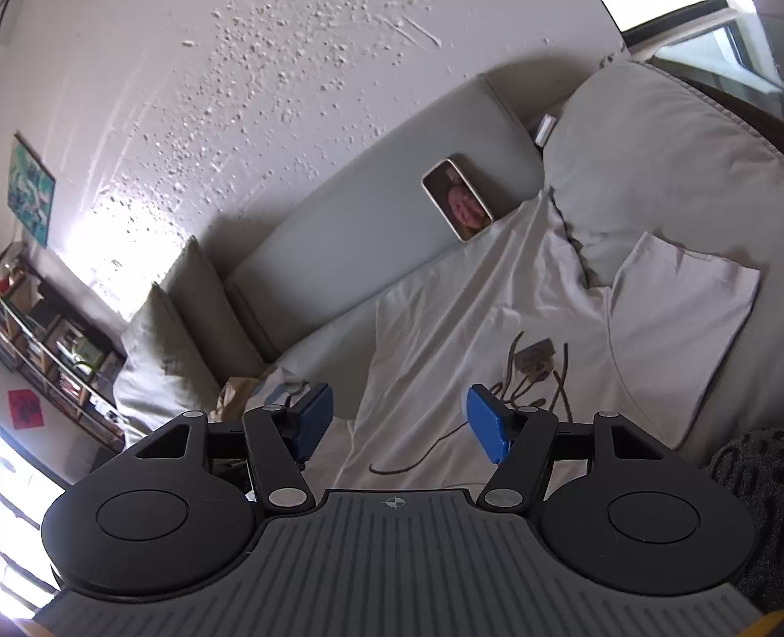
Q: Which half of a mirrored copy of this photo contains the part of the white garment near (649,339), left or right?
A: left
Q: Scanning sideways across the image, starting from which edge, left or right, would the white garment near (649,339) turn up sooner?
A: right
